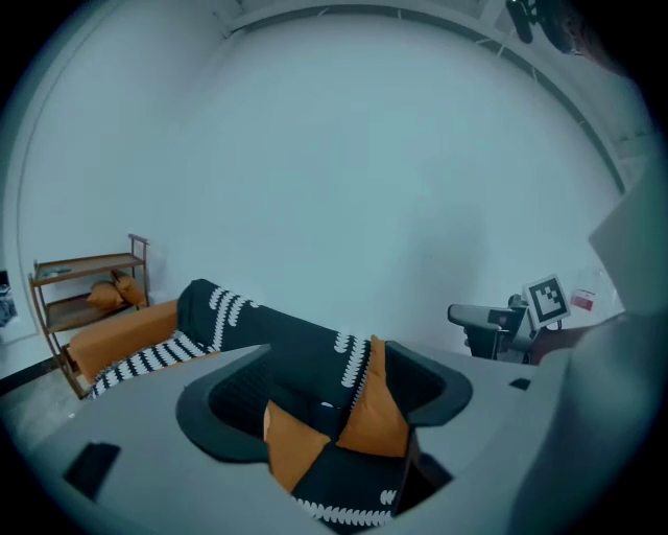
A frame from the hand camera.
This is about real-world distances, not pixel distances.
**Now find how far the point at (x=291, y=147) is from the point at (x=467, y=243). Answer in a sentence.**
Measured point to point, the point at (x=467, y=243) and the point at (x=291, y=147) are 77.0 cm apart.

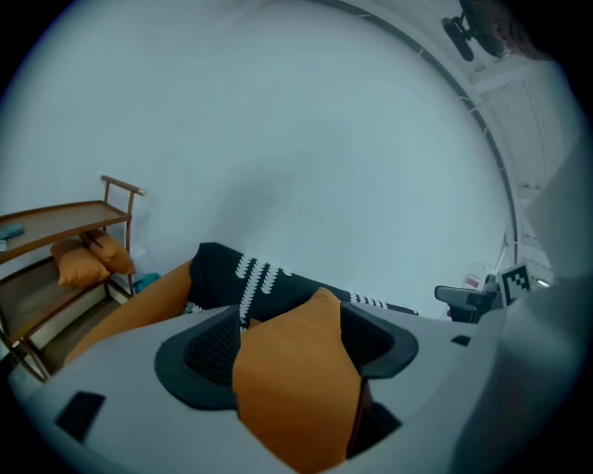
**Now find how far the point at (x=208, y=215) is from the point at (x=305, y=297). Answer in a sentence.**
Measured point to point, the point at (x=305, y=297) and the point at (x=208, y=215) are 59.0 cm apart.

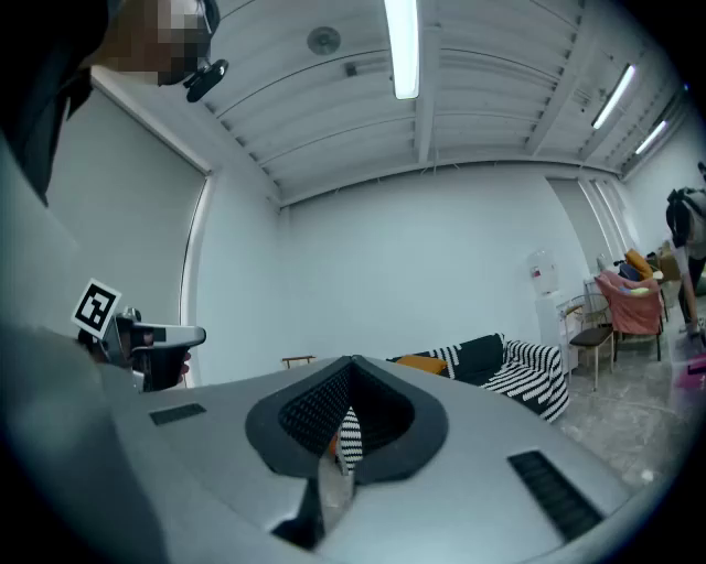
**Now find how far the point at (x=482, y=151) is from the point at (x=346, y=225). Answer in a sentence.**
Measured point to point, the point at (x=346, y=225) and the point at (x=482, y=151) are 211.1 cm apart.

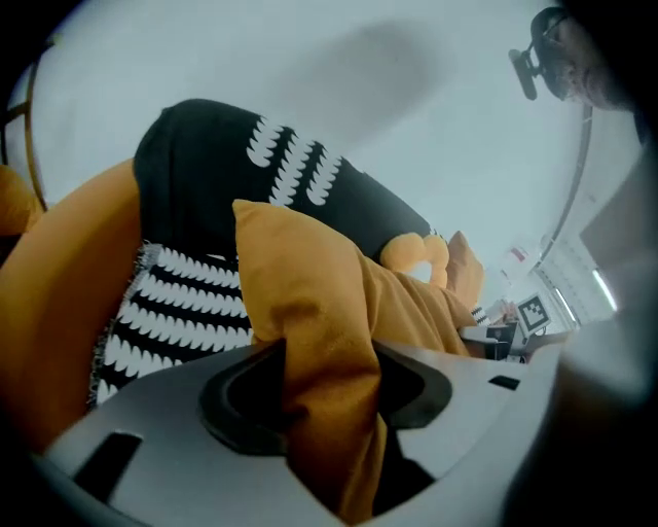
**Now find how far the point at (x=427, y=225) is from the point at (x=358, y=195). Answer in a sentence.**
Measured point to point, the point at (x=358, y=195) and the point at (x=427, y=225) are 32.5 cm apart.

